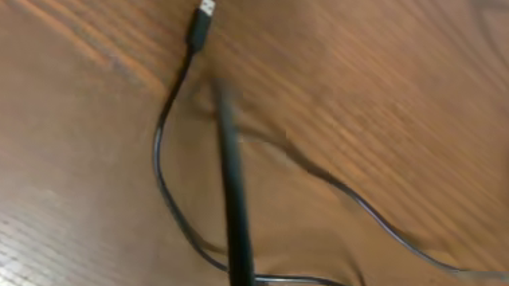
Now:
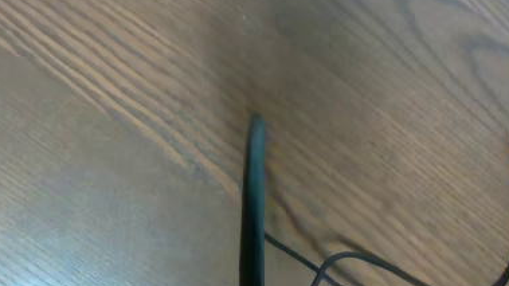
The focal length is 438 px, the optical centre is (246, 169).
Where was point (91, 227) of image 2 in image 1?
[0, 133]
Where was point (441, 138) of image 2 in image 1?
[370, 30]
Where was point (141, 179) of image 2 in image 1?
[52, 78]
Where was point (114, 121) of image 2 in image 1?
[13, 12]
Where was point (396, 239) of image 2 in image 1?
[327, 133]
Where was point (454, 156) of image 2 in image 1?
[383, 48]
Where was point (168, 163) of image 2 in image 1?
[81, 59]
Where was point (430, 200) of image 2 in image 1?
[360, 93]
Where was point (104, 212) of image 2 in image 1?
[12, 116]
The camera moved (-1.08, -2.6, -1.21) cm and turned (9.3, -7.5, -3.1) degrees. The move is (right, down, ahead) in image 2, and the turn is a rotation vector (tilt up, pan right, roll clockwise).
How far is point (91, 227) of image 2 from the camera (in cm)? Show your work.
Same point in image 1: (0, 133)
Lens distortion: small
Without the rotation = (0, 133) rotated by (-9.3, 7.5, 3.1) degrees = (71, 193)
Disparity in y = 193 - 227 = -34 px
Pixels from centre = 193 - 169 = 24 px
Depth = (focal length * move down - pixels from centre * move ahead) / disparity = (438 * (-2.6) - 24 * (-1.21)) / (-34) = (-1138.8 - (-29.04)) / (-34) = -1109.76 / (-34) = 32.6 cm
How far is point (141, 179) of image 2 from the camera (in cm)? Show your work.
Same point in image 1: (52, 78)
Lens distortion: small
Without the rotation = (52, 78) rotated by (-9.3, 7.5, 3.1) degrees = (123, 145)
Disparity in y = 145 - 179 = -34 px
Pixels from centre = 145 - 169 = -24 px
Depth = (focal length * move down - pixels from centre * move ahead) / disparity = (438 * (-2.6) - (-24) * (-1.21)) / (-34) = (-1138.8 - 29.04) / (-34) = -1167.84 / (-34) = 34.3 cm
